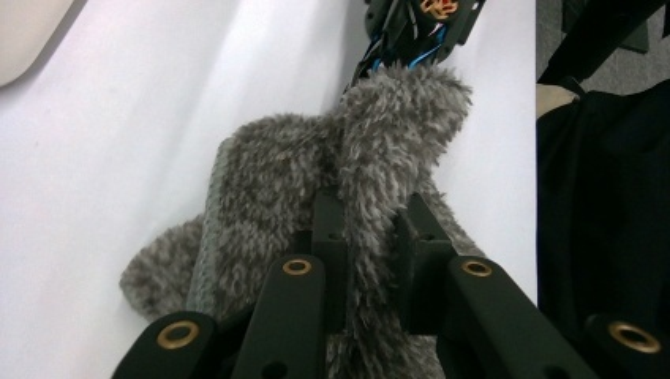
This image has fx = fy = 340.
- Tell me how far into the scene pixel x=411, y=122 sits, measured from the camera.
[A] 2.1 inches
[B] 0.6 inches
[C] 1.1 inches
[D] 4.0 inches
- [D]
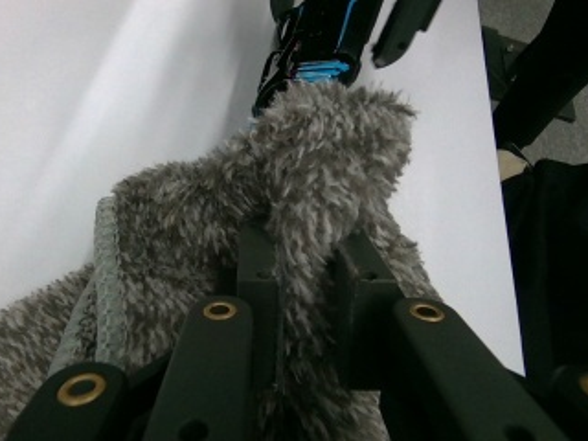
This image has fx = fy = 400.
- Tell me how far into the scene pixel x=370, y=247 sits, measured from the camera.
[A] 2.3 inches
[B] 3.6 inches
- [B]
